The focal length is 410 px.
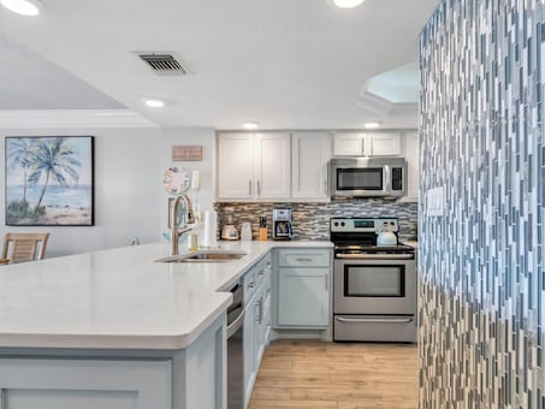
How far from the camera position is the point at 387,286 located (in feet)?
11.6

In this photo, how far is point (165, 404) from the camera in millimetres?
879

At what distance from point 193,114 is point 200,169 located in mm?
648

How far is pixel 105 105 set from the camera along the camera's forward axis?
4.59m

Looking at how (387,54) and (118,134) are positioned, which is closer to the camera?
(387,54)

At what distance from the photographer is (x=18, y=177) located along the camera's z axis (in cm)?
493

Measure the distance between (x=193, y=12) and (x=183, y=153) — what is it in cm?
238

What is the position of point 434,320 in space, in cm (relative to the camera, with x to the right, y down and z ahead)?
(71, 51, 170)

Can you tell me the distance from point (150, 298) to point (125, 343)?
0.38 meters

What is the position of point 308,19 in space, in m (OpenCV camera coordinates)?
(0.17, -0.83, 1.87)

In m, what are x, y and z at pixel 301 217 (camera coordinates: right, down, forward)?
(0.32, 0.14, 4.39)

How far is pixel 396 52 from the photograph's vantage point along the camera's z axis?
7.16 feet

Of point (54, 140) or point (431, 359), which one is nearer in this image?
point (431, 359)

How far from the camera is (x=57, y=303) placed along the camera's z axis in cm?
117

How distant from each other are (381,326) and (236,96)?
7.55 feet

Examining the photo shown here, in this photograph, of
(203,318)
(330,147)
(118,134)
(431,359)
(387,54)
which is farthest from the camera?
(118,134)

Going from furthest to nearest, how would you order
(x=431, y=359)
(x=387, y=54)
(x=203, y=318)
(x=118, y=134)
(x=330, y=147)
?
(x=118, y=134) > (x=330, y=147) > (x=387, y=54) > (x=431, y=359) > (x=203, y=318)

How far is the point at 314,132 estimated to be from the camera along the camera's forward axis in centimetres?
415

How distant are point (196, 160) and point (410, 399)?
9.47 feet

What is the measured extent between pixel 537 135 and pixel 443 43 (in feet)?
2.79

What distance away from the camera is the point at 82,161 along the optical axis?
4860 millimetres

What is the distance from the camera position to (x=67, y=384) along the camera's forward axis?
0.90 metres

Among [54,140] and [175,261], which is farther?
[54,140]
